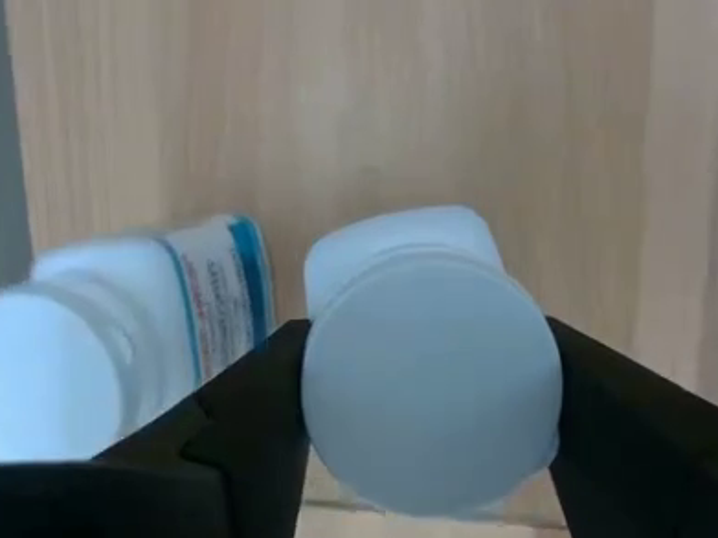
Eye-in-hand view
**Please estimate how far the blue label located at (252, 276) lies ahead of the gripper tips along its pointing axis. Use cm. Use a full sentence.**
Along where the gripper points, the separation between its tips and the blue label located at (252, 276) is 5.8 centimeters.

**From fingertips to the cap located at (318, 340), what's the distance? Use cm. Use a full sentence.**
The Euclidean distance from the gripper fingertips to the cap located at (318, 340) is 3.0 centimeters.

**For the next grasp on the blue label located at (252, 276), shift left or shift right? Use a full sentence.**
The side of the gripper that the blue label located at (252, 276) is on is the left.

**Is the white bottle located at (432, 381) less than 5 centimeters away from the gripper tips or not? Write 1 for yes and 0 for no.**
1

